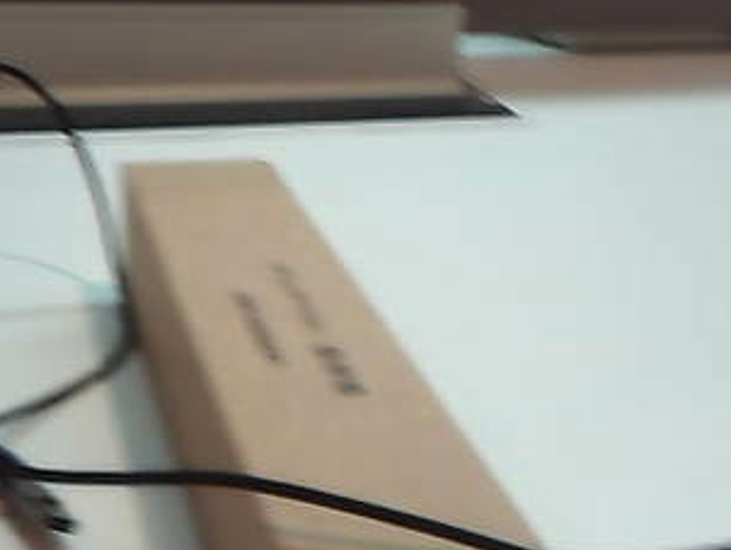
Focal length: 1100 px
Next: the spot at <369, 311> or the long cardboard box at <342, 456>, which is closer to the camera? The long cardboard box at <342, 456>
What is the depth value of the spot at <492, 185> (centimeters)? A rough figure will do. 66 centimeters
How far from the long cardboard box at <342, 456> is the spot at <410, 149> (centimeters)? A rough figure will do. 43 centimeters
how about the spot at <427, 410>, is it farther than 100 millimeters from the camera Yep
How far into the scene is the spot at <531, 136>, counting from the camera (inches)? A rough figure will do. 30 inches
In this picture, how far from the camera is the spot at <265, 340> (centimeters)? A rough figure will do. 34 centimeters
